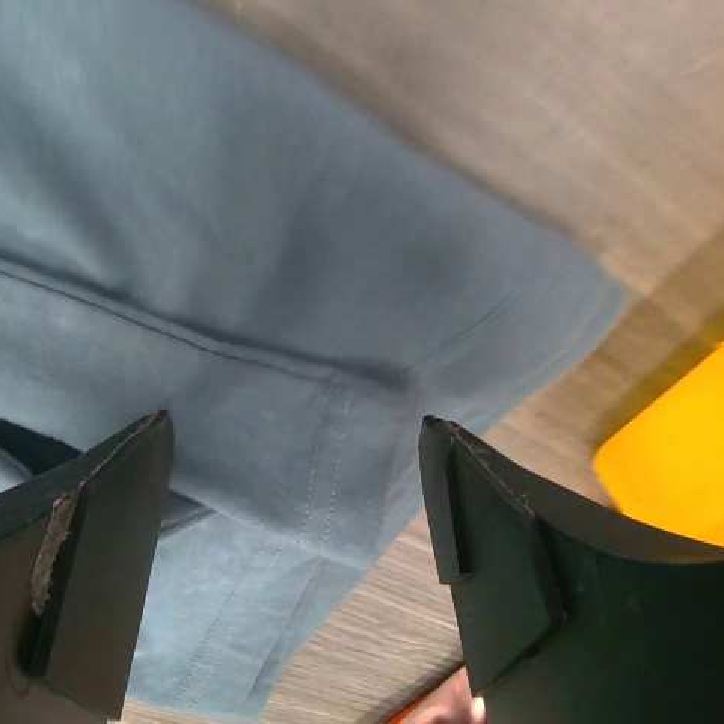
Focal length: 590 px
Question: I need to know which of the grey cloth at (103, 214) and the yellow bin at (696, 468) is closer to the gripper fingertips.
[A] the grey cloth [B] the yellow bin
Answer: [A] the grey cloth

